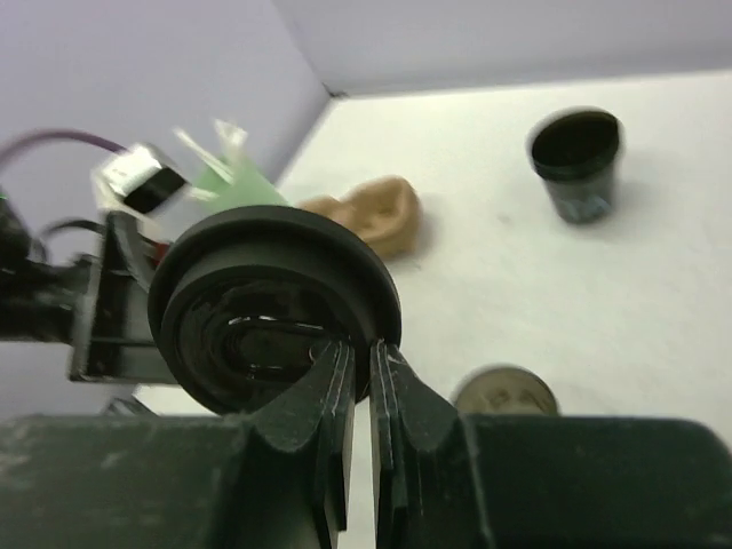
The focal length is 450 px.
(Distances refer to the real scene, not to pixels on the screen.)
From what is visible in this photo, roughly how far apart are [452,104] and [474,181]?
194 mm

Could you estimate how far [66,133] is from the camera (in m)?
0.635

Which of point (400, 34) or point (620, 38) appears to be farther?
point (400, 34)

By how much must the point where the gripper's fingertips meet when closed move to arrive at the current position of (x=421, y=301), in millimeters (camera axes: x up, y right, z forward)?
(-17, 76, 417)

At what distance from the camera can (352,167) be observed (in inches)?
31.17

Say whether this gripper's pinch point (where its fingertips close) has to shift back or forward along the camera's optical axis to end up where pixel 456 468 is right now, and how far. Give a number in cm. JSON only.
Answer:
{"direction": "back", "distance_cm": 11.6}

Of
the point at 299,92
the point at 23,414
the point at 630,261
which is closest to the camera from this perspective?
the point at 630,261

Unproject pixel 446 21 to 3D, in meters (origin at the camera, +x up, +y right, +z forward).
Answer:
(0.394, 0.130, 0.698)

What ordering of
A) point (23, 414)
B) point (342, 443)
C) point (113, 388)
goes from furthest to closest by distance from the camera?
1. point (113, 388)
2. point (23, 414)
3. point (342, 443)

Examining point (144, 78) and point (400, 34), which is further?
point (400, 34)

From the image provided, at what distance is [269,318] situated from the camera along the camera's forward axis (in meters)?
0.141

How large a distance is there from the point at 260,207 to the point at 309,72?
2.938 ft

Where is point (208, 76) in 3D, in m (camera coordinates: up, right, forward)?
(0.341, -0.268, 0.775)

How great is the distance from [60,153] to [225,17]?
1.198 feet

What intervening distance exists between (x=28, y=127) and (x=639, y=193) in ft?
2.555

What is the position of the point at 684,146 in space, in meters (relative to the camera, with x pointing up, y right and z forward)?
(0.144, 0.368, 0.510)

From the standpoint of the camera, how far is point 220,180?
2.406 ft

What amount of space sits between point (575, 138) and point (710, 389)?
27.3 cm

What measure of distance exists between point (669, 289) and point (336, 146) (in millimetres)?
600

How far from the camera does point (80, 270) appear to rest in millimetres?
291

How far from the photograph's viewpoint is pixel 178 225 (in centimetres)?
78.7

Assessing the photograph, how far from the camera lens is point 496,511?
29 mm

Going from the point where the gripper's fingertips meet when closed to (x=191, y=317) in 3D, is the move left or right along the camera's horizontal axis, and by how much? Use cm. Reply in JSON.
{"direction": "left", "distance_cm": 5.1}

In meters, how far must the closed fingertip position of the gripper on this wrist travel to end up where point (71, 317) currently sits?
0.224

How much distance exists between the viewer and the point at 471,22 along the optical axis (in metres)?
0.680

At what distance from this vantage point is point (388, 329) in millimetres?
148

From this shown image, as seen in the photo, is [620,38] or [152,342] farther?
[620,38]
